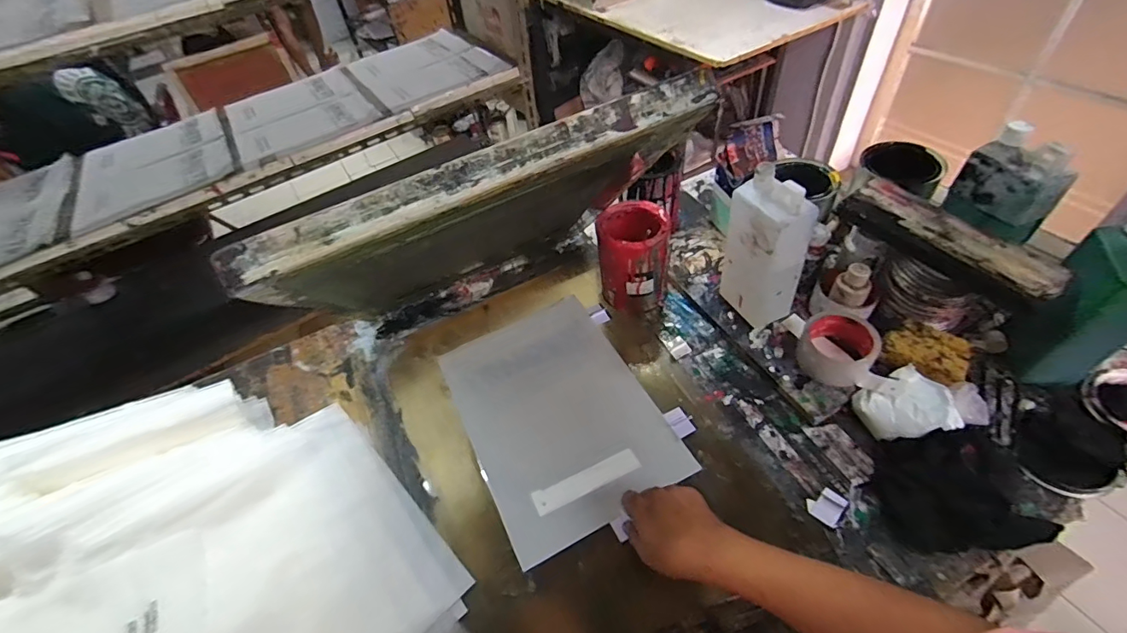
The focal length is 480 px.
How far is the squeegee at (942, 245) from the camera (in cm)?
60.9
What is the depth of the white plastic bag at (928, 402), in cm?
58.9
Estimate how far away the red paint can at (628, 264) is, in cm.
76.3
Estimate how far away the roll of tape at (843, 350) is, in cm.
65.3
